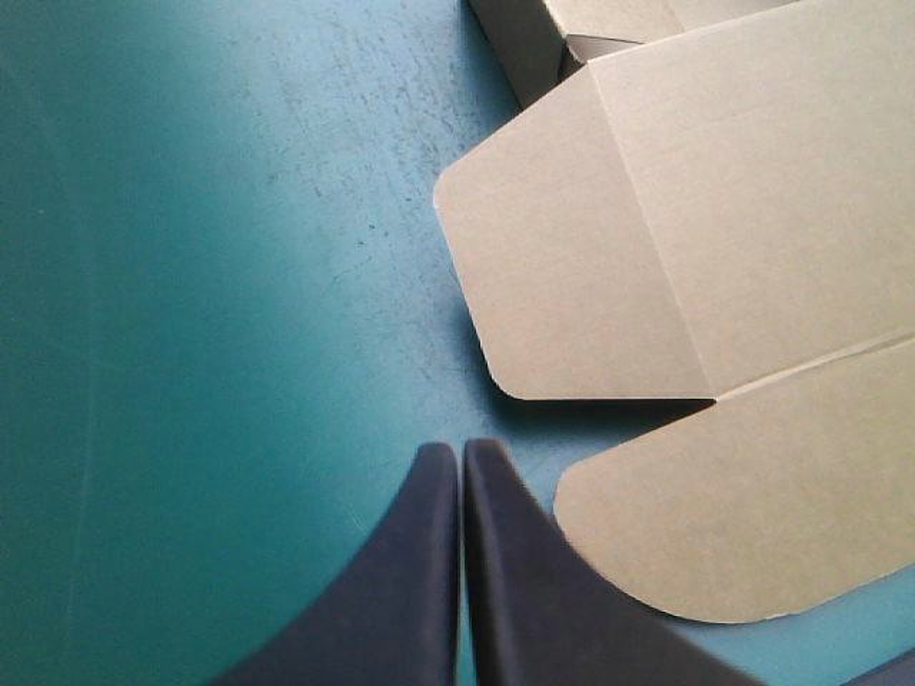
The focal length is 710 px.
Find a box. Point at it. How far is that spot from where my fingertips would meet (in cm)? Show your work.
Where the fingertips would meet: pixel (461, 493), depth ≈ 12.0 cm
Box: pixel (688, 227), depth ≈ 35.1 cm
Forward = object depth - fingertip depth = 35.1 - 12.0 = 23.1 cm
Right of the fingertips ≈ 11.5 cm
Down from the fingertips ≈ -7.1 cm
Total distance = √(forward² + right² + down²) = √(23.1² + 11.5² + (-7.1)²) = 26.8 cm
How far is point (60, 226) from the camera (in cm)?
45.1
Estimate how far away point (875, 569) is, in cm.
32.8
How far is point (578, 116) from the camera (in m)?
0.36
